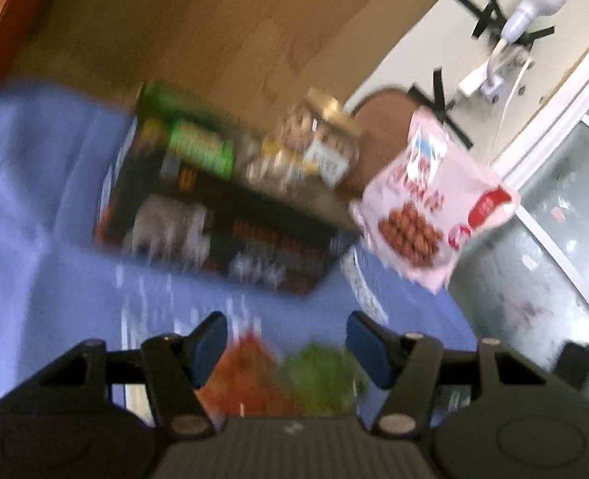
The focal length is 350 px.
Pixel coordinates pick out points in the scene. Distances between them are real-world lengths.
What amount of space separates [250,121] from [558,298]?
64.0cm

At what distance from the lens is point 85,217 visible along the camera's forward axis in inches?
8.40

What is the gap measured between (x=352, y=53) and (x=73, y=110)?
351 mm

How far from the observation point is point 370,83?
18.41 inches

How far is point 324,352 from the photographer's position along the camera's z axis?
0.886 ft

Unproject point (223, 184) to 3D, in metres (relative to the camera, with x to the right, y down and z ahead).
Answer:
(-0.043, -0.033, 0.211)

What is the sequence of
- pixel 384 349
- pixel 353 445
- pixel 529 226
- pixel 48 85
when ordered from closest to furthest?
1. pixel 353 445
2. pixel 384 349
3. pixel 48 85
4. pixel 529 226

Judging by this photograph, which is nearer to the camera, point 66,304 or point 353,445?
point 353,445

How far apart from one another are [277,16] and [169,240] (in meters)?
0.302

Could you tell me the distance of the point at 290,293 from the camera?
1.021 feet

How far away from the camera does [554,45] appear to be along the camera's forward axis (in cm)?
50.0

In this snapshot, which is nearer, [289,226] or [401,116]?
[289,226]

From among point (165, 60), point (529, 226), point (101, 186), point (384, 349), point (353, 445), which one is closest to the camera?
point (353, 445)

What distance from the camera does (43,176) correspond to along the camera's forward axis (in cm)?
20.3

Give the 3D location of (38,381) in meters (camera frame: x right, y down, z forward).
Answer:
(-0.062, 0.034, 0.063)

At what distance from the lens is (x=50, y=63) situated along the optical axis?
28.3 cm

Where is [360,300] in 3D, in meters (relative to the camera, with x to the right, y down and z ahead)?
(0.075, 0.071, 0.397)

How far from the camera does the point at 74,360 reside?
7.5cm

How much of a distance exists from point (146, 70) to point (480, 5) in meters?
0.504

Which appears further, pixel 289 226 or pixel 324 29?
pixel 324 29

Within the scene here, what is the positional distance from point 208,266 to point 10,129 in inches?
7.85

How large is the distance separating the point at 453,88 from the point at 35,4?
0.601 meters

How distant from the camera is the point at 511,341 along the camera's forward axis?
1.911 feet
